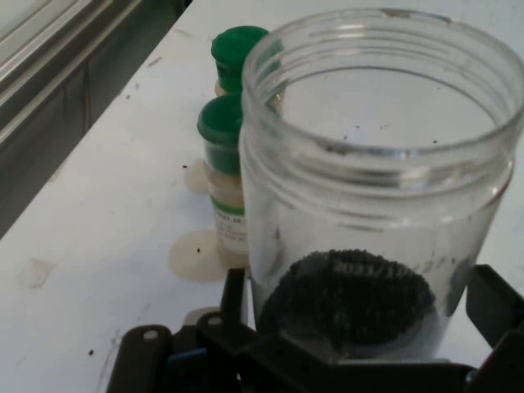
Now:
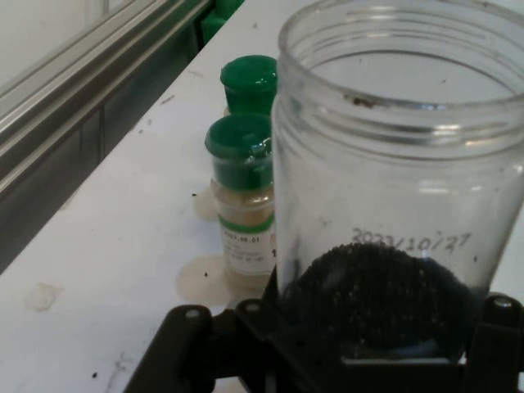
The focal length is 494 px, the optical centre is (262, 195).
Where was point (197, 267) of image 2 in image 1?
[189, 242]
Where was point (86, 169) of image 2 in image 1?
[72, 129]
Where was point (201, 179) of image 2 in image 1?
[192, 150]
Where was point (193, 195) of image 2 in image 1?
[184, 167]
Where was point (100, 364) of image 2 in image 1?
[94, 341]
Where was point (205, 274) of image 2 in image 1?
[198, 250]
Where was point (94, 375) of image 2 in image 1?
[90, 353]
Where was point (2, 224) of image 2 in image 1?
out of view
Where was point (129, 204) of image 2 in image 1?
[119, 176]
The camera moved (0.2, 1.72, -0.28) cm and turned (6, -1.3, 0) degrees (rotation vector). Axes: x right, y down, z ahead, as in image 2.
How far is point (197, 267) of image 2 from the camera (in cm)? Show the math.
In image 1: (189, 242)
Lens distortion: small
With the camera's turn undone = (189, 242) rotated by (-6, 1.3, 0) degrees = (199, 295)
Disparity in y = 295 - 267 = 28 px
Pixels from centre = 295 - 195 = 100 px
Depth = (focal length · move down - pixels from centre · move ahead) / disparity = (494 · 1.72 - 100 · (-0.28)) / 28 = (849.68 - (-28)) / 28 = 877.68 / 28 = 31.3 cm
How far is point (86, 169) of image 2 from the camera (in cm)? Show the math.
In image 1: (72, 129)
Lens distortion: small
With the camera's turn undone = (72, 129) rotated by (-6, 1.3, 0) degrees = (86, 181)
Disparity in y = 181 - 169 = 12 px
Pixels from centre = 181 - 195 = -14 px
Depth = (focal length · move down - pixels from centre · move ahead) / disparity = (494 · 1.72 - (-14) · (-0.28)) / 12 = (849.68 - 3.92) / 12 = 845.76 / 12 = 70.5 cm
